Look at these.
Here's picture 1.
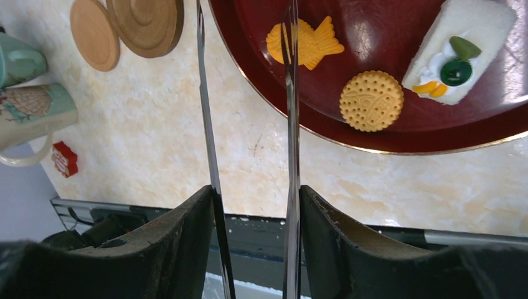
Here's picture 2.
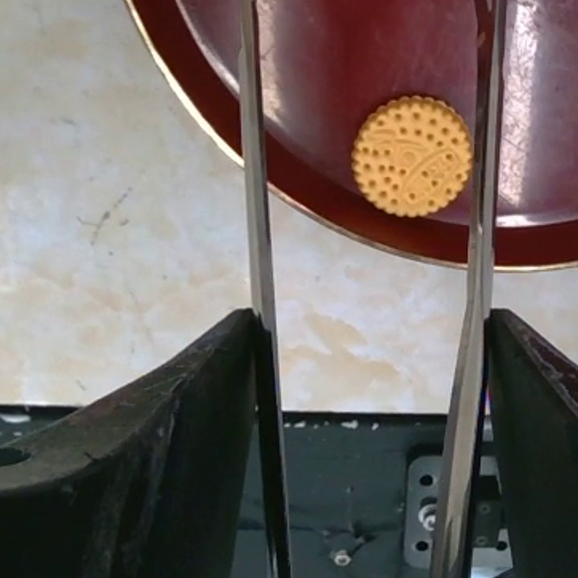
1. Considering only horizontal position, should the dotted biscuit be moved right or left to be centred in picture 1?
left
